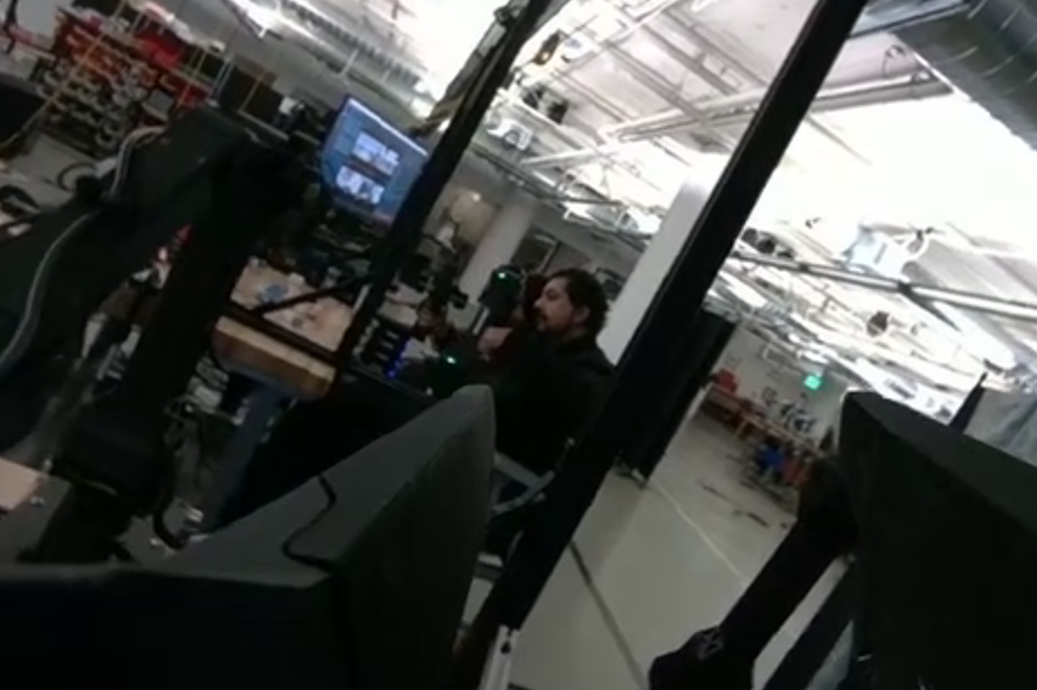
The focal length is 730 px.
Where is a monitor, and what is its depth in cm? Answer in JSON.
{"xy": [375, 157], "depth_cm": 298.7}
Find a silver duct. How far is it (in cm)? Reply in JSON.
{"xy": [1026, 52], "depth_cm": 247.2}
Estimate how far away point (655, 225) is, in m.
5.310
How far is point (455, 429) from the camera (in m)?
0.089
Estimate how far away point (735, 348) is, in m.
5.344
